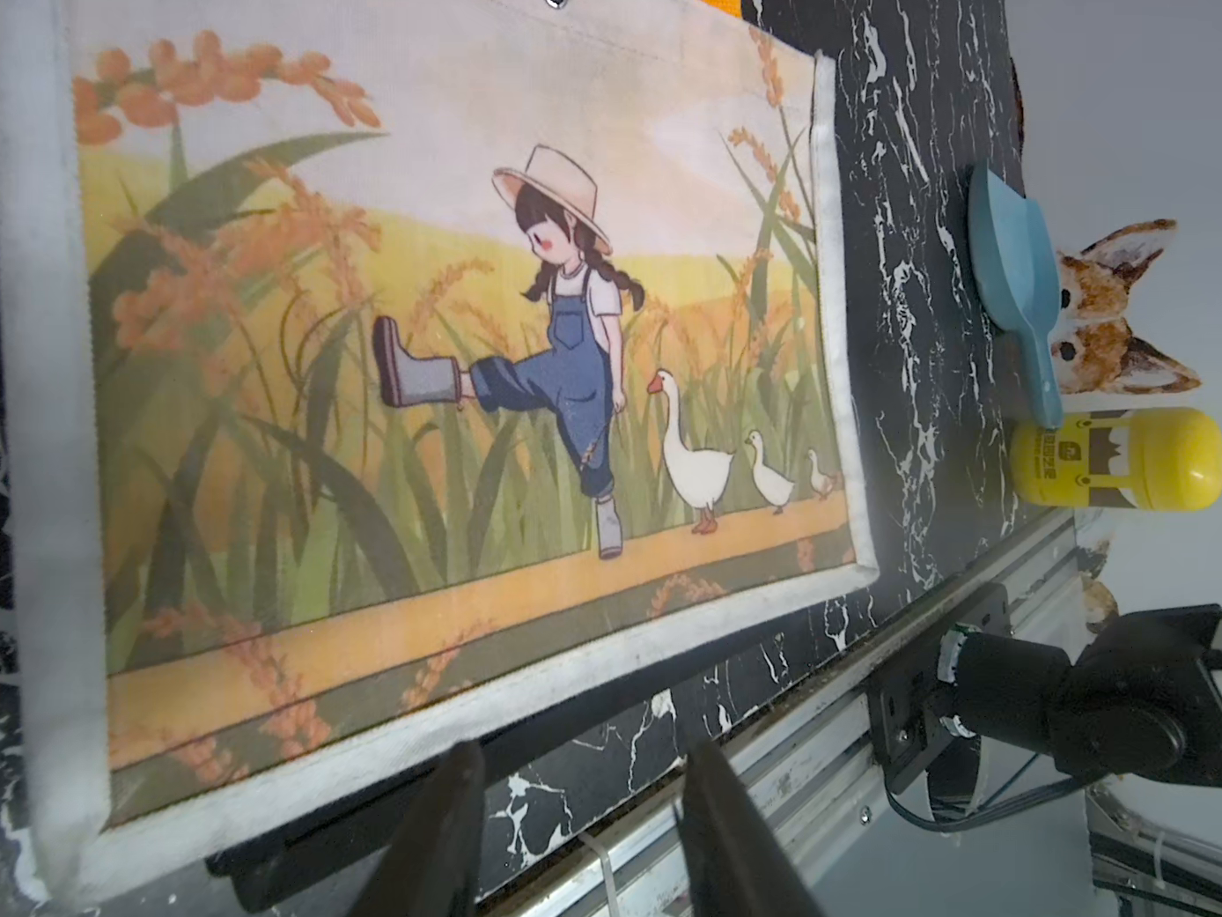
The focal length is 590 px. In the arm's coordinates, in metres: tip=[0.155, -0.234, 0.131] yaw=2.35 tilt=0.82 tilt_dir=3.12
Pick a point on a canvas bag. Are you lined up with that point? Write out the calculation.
Canvas bag: at (316, 585)
Where the gripper would land if lowered straight down: (385, 644)
Gap right in the image ≈ -0.020 m
Gap up in the image ≈ 0.018 m
Image right, in the arm's axes = (cos(yaw), sin(yaw)) = (cos(2.35), sin(2.35)) = (-0.703, 0.711)
Image up, in the arm's axes = (-sin(yaw), cos(yaw)) = (-0.711, -0.703)
Move = gap right * image right + gap up * image up = -0.020 * (-0.703, 0.711) + 0.018 * (-0.711, -0.703) = (0.001, -0.027) m
New position = tip + move = (0.155, -0.234) + (0.001, -0.027) = (0.156, -0.261) m
Length of the move = sqrt(0.001^2 + (-0.027)^2) = 0.027 m
Lined up (within 0.02 m)? 0.027 >= 0.02, so no
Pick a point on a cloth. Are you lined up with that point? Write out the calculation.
Cloth: at (563, 382)
Where the gripper would land if lowered straight down: (385, 644)
Gap right in the image ≈ 0.062 m
Gap up in the image ≈ 0.077 m
Image right, in the arm's axes = (cos(yaw), sin(yaw)) = (cos(2.35), sin(2.35)) = (-0.703, 0.711)
Image up, in the arm's axes = (-sin(yaw), cos(yaw)) = (-0.711, -0.703)
Move = gap right * image right + gap up * image up = 0.062 * (-0.703, 0.711) + 0.077 * (-0.711, -0.703) = (-0.098, -0.010) m
New position = tip + move = (0.155, -0.234) + (-0.098, -0.010) = (0.057, -0.244) m
Length of the move = sqrt((-0.098)^2 + (-0.010)^2) = 0.099 m
Lined up (within 0.02 m)? 0.099 >= 0.02, so no
